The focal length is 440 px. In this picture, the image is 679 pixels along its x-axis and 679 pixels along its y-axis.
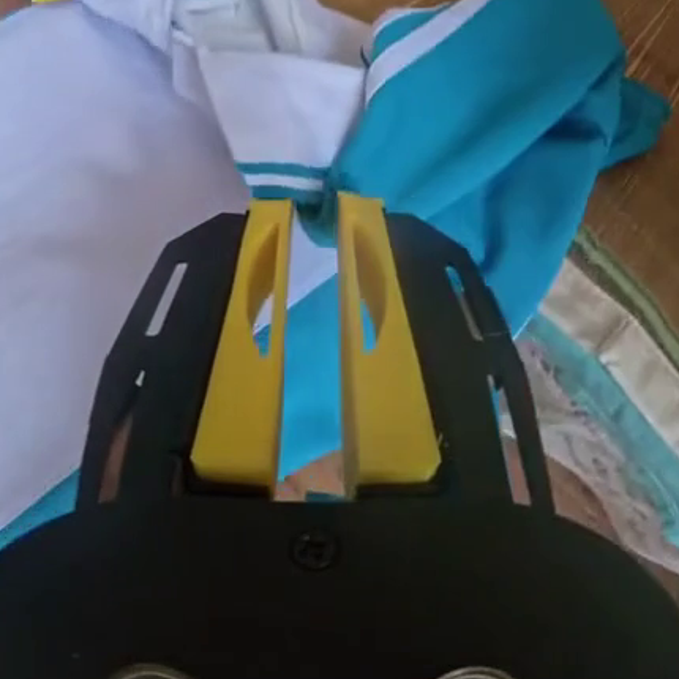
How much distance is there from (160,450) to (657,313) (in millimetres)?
332

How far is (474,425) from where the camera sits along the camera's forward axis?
0.238 feet

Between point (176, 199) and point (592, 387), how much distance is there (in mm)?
332

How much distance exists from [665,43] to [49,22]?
647mm

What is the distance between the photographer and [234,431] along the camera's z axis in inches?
2.77

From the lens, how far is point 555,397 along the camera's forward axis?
1.217 ft

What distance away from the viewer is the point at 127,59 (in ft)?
1.041

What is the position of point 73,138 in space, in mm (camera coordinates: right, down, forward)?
(-227, -157, 302)

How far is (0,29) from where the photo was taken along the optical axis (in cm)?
30.1

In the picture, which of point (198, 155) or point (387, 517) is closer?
point (387, 517)

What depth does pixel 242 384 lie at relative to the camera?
75mm

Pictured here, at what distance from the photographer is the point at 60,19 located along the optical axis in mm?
318

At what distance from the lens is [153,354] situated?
77 mm

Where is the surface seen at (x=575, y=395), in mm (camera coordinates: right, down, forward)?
(187, 54, 333)

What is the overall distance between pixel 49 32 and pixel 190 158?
0.252 meters

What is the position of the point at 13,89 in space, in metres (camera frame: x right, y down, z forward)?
(-0.314, -0.214, 0.299)

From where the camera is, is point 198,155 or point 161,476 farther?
point 198,155

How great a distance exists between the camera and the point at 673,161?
0.286 meters

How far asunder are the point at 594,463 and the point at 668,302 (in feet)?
0.696

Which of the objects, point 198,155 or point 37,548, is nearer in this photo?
point 37,548
